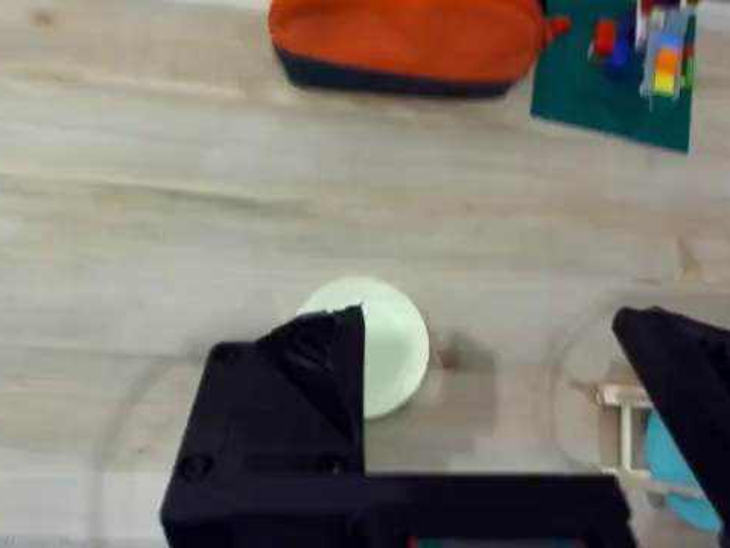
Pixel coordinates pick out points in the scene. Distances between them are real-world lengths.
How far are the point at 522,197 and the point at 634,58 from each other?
19.3 cm

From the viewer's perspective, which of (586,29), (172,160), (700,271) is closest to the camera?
(172,160)

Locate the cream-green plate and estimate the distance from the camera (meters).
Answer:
[377,343], 0.458 meters

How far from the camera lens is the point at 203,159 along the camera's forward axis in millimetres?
475

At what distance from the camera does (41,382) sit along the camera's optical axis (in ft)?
1.383

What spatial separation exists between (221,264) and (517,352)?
262mm

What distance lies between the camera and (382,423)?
449 mm

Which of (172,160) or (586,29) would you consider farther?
(586,29)

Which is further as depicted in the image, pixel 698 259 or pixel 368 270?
pixel 698 259

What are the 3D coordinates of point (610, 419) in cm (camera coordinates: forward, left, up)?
(47.5, -21.1, -12.5)

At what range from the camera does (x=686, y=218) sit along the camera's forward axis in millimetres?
524

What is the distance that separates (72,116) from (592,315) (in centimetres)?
48.0

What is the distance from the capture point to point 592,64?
54.1 cm

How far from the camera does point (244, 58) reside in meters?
0.500

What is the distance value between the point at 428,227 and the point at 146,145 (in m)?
0.251

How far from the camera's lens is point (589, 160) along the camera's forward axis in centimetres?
52.3

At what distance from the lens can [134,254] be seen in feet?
1.477

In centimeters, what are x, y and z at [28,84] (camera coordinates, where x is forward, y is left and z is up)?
(46.9, 28.4, 16.0)
